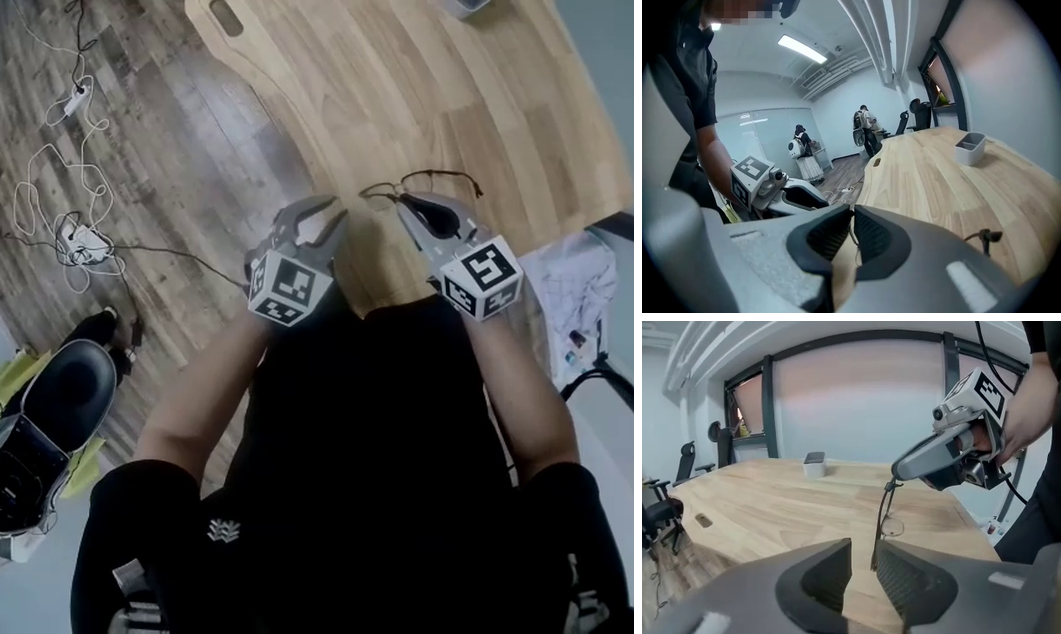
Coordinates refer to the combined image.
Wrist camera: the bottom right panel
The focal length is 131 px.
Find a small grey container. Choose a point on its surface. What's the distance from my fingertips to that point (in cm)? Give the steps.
Where the fingertips would meet: at (870, 536), depth ≈ 11.0 cm
Small grey container: at (815, 463), depth ≈ 57.5 cm
Ahead = object depth − fingertip depth = 57.5 − 11.0 = 46.5 cm
Right of the fingertips ≈ -22.0 cm
Down from the fingertips ≈ -11.2 cm
Straight-line distance = √(ahead² + right² + down²) = √(46.5² + (-22.0)² + (-11.2)²) = 52.6 cm
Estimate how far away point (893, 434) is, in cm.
108.0
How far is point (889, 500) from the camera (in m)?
0.365
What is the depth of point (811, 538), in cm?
23.6
